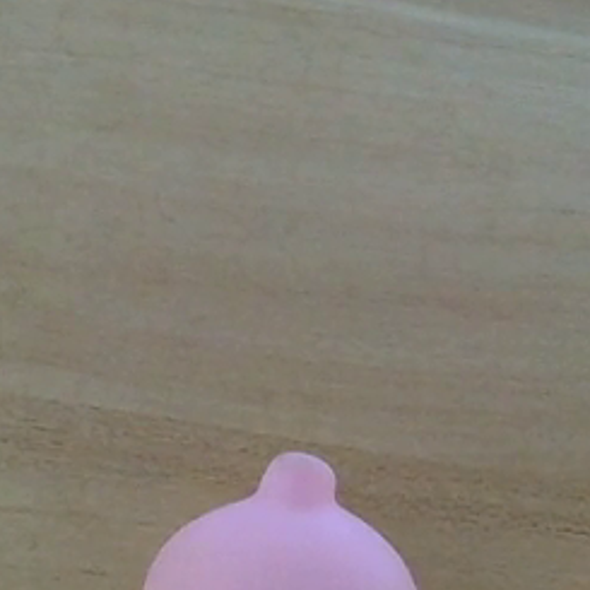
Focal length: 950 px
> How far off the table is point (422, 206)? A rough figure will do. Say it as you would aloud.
Zero inches.
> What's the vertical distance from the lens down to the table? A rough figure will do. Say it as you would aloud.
Four inches.
